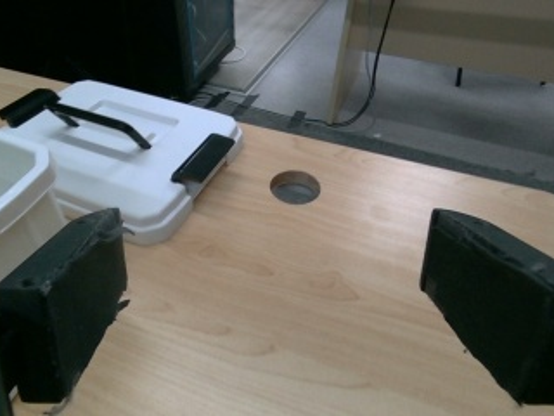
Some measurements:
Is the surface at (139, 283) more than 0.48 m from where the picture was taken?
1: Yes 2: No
2
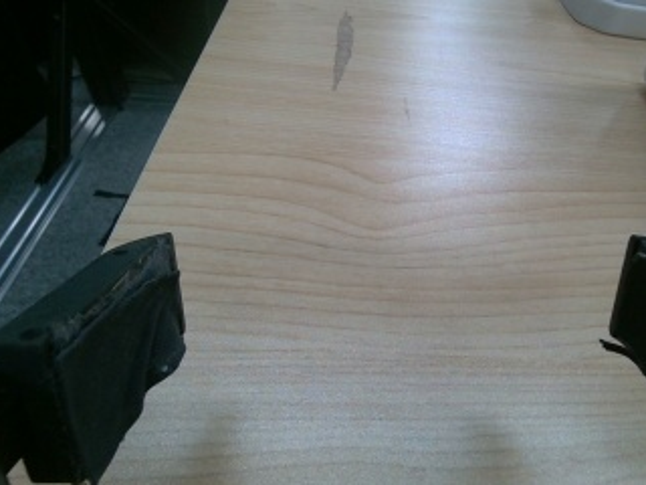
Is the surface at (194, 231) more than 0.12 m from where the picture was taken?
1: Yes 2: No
1
